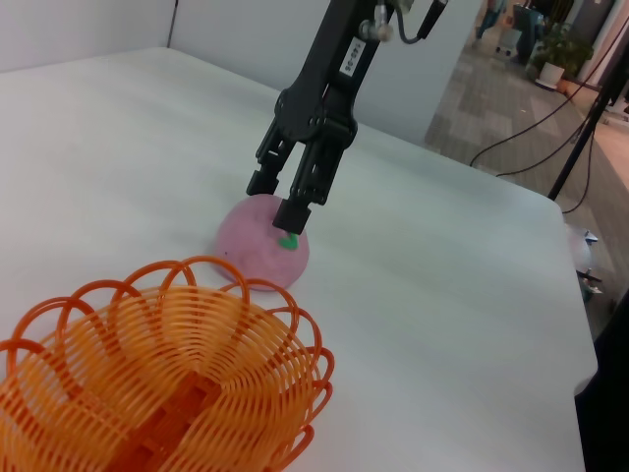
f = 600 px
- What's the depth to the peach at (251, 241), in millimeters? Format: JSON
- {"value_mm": 351}
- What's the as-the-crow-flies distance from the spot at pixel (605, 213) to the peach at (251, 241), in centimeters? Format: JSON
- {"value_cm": 258.2}
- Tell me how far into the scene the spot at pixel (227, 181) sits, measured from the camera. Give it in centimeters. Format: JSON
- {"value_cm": 49.8}
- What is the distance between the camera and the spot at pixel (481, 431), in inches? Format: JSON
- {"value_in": 12.6}
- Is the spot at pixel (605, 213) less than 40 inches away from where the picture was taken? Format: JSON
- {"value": false}
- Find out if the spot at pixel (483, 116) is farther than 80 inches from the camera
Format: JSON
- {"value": true}
